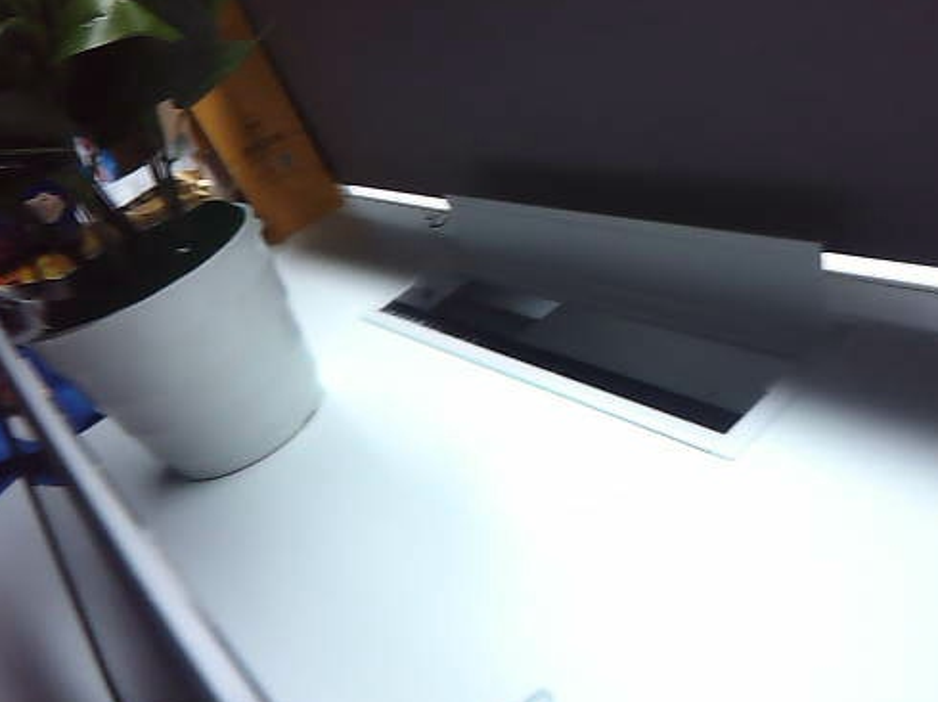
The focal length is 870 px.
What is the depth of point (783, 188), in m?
0.510
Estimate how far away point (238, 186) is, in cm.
88.8
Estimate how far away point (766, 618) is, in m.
0.351
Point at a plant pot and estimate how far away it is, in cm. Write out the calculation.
Location: (203, 368)
Edge pixels: (119, 422), (287, 304)
Apparent size = √((287 - 119)² + (422 - 304)²) = 205 px
Real size ≈ 12.3 cm
Distance = focal length · real size / apparent size = 870 · 12.3 / 205 = 52.2 cm
